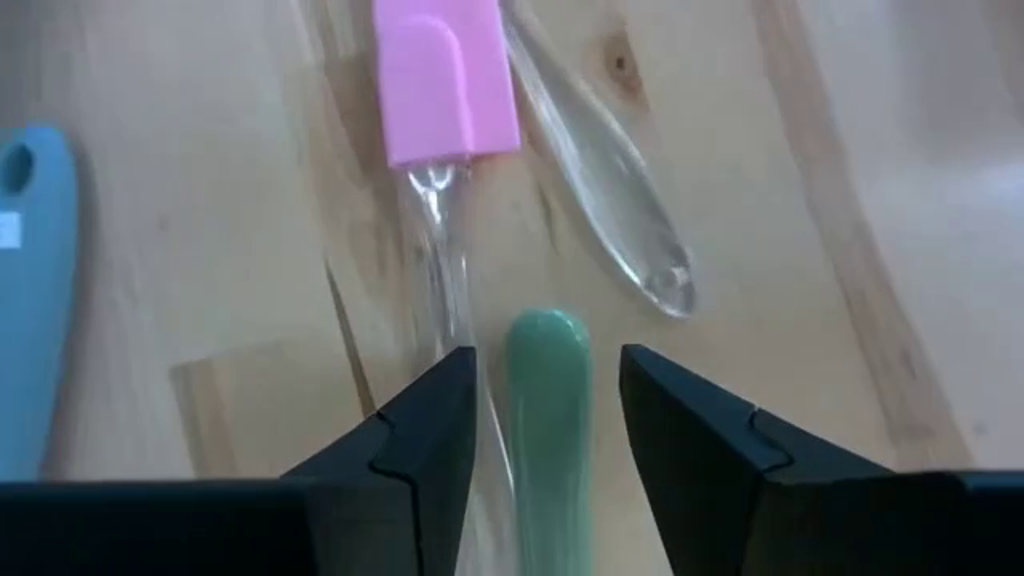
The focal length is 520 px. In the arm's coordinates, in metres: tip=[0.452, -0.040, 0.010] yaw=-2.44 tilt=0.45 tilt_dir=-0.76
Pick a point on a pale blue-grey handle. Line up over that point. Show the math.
Pale blue-grey handle: pixel (37, 160)
Going straight down, the gripper lands at: (555, 367)
Gap right in the picture: about -0.121 m
Gap up in the picture: about 0.047 m
Picture right, in the arm's axes = (cos(yaw), sin(yaw)) = (cos(-2.44), sin(-2.44)) = (-0.764, -0.645)
Picture up, in the arm's axes = (-sin(yaw), cos(yaw)) = (0.645, -0.764)
Move = gap right * picture right + gap up * picture up = -0.121 * (-0.764, -0.645) + 0.047 * (0.645, -0.764) = (0.123, 0.042) m
Goal = tip + move = (0.452, -0.040) + (0.123, 0.042) = (0.575, 0.002) m
Length of the move = sqrt(0.123^2 + 0.042^2) = 0.130 m
Lined up before moving (within 0.02 m)? 0.130 >= 0.02, so no
